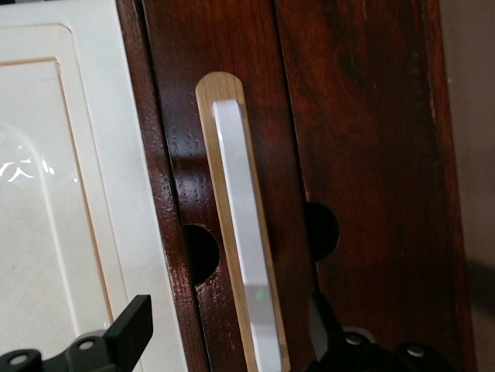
Suppose two copies of the drawer @ (363, 155) slid sideways at the same speed in opposite directions. Which way, left or right, is the one that exits the photo last going? Left.
If this photo were cut into a left photo and a right photo, which one, right or left, would the drawer @ (363, 155) mostly fit into? Right.
